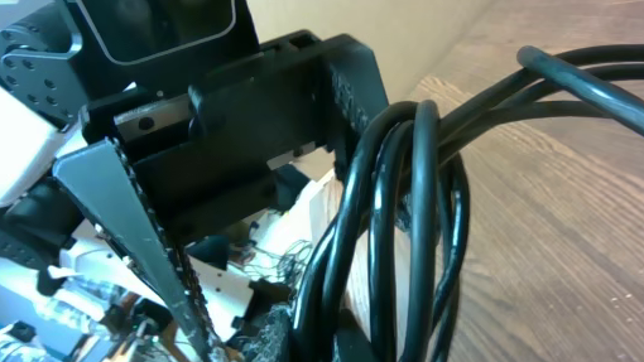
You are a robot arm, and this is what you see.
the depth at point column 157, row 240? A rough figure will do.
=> The camera is 5 inches from point column 157, row 240.
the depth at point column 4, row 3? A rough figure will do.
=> The camera is 125 inches from point column 4, row 3.
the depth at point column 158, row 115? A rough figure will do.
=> The camera is 6 inches from point column 158, row 115.
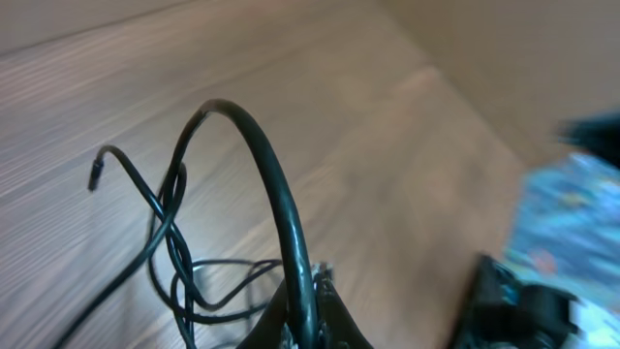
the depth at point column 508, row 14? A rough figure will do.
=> The camera is 28 inches from point column 508, row 14.
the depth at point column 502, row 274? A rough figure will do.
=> The camera is 24 inches from point column 502, row 274.
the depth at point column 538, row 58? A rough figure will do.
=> The camera is 29 inches from point column 538, row 58.
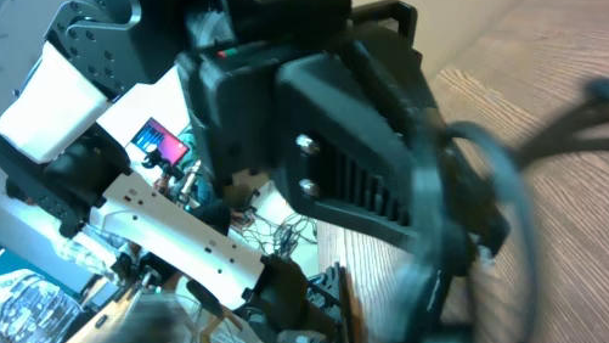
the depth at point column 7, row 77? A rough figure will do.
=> The camera is 146 inches from point column 7, row 77.
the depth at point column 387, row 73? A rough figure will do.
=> The camera is 5 inches from point column 387, row 73.
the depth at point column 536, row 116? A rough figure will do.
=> The camera is 22 inches from point column 536, row 116.
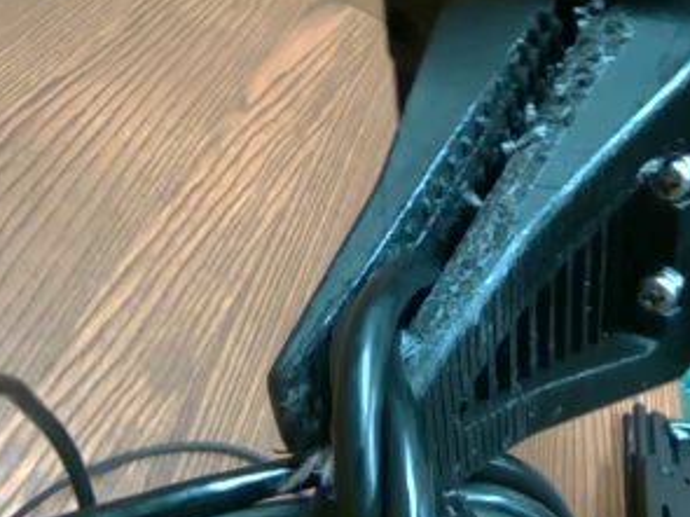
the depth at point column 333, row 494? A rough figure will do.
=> The camera is 3 inches from point column 333, row 494.
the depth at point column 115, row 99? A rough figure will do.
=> The camera is 23 inches from point column 115, row 99.
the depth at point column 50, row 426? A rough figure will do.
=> The camera is 15 inches from point column 50, row 426.
